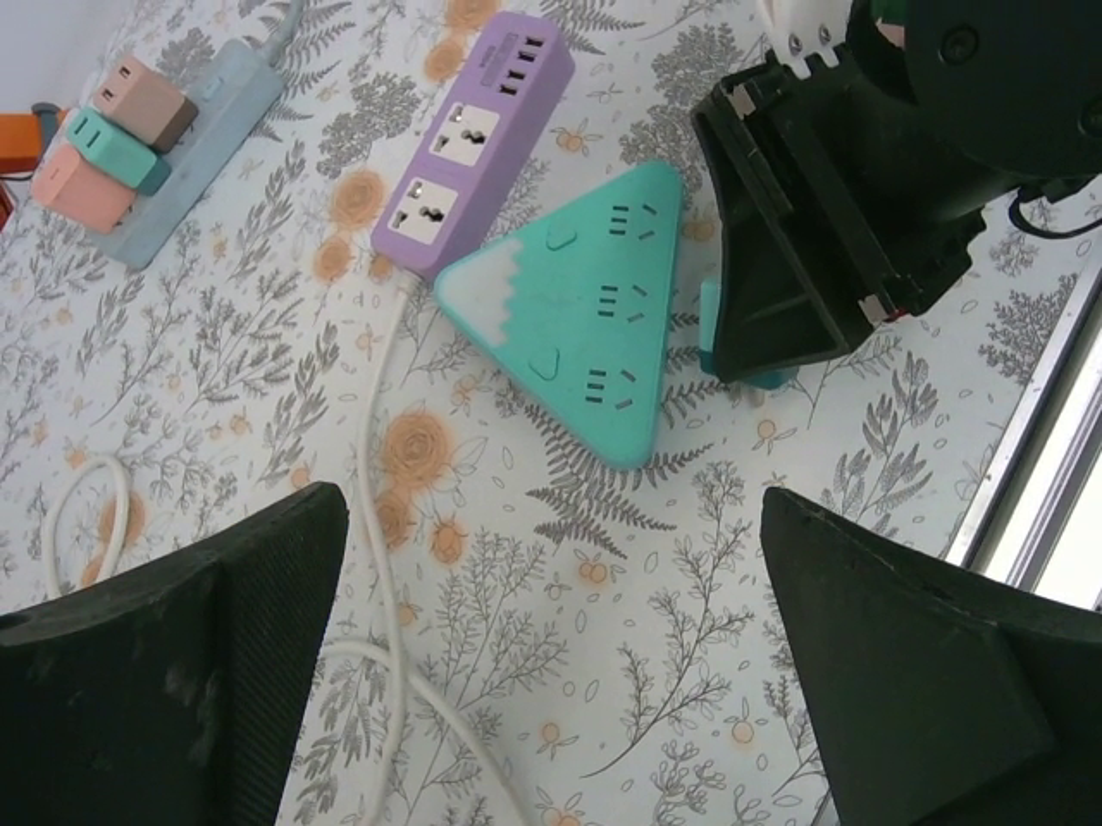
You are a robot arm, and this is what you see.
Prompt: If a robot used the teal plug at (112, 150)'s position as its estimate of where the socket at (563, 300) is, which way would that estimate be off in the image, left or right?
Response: left

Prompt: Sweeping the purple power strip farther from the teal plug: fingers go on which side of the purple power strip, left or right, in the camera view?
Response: left

